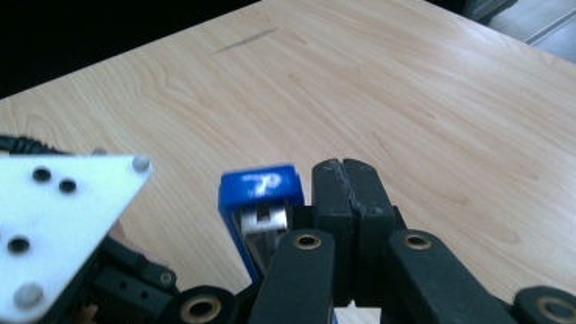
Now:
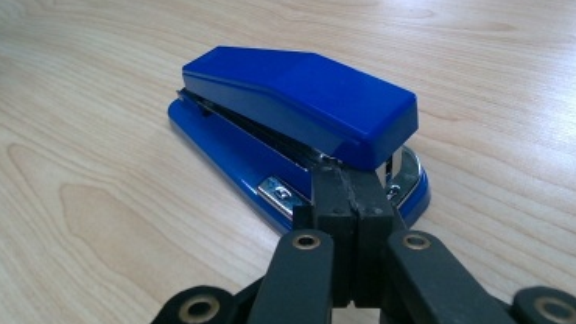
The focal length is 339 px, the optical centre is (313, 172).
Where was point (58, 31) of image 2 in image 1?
[167, 127]
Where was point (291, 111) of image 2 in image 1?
out of view
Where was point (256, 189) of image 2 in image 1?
out of view
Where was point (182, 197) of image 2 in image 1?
out of view
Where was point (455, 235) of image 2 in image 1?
out of view
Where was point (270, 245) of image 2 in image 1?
out of view
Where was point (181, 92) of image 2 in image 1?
hidden
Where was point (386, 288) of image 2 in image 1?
on the gripper
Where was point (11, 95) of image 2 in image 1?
hidden
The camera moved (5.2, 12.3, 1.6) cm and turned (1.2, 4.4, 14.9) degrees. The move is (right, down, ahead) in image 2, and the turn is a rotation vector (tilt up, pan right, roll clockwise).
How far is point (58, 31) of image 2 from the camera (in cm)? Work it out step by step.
Same point in image 1: (167, 127)
Lens distortion: small
With the camera's turn undone = (167, 127) rotated by (-1.2, -4.4, -14.9) degrees = (129, 176)
Disparity in y = 176 − 31 = 145 px
Pixels from centre = 176 − 172 = 4 px
Depth = (focal length × move down − pixels from centre × move ahead) / disparity = (339 × 12.3 − 4 × 1.6) / 145 = (4169.7 − 6.4) / 145 = 4163.3 / 145 = 28.7 cm
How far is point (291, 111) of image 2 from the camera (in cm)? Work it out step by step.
Same point in image 1: out of view, so can't triangulate
Depth ≈ 10.1 cm
